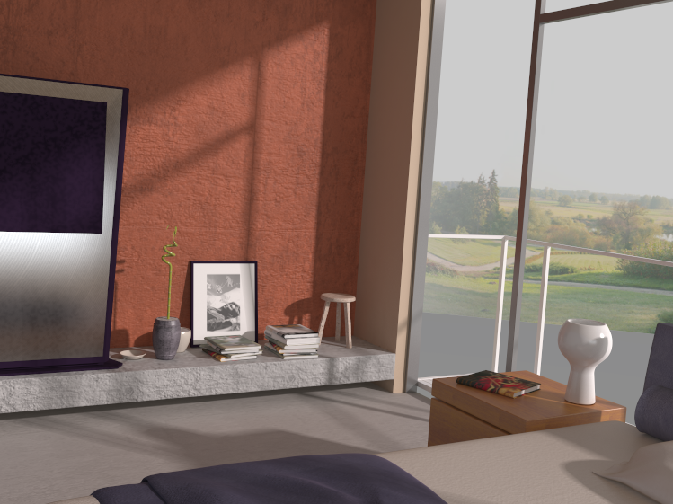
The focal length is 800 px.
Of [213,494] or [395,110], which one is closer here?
[213,494]

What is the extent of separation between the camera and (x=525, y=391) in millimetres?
3444

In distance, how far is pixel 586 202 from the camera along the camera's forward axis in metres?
21.3

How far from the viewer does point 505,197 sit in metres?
21.7

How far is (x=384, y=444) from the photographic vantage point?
4396 millimetres

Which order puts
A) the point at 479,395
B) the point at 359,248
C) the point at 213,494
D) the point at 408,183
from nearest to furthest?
the point at 213,494
the point at 479,395
the point at 408,183
the point at 359,248

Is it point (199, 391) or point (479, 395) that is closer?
point (479, 395)

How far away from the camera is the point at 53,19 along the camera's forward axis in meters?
4.65

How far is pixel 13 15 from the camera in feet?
14.9

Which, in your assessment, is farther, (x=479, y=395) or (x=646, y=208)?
(x=646, y=208)

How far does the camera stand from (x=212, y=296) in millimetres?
5274

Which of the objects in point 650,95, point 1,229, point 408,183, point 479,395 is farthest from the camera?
point 650,95

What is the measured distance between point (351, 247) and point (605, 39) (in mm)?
17533

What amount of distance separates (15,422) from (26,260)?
880 millimetres

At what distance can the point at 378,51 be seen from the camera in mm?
5611

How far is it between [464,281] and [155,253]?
17.7 meters

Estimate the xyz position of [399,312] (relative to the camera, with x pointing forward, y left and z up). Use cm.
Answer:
(536, -42, -40)

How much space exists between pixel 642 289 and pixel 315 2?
18061mm

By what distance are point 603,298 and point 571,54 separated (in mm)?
6669

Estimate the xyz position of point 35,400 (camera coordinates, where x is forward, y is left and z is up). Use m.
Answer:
(4.32, 1.59, -0.78)

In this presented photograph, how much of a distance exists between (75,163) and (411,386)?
2.61 m

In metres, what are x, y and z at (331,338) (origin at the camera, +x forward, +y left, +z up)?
(5.75, 0.04, -0.62)

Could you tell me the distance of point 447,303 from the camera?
22237mm
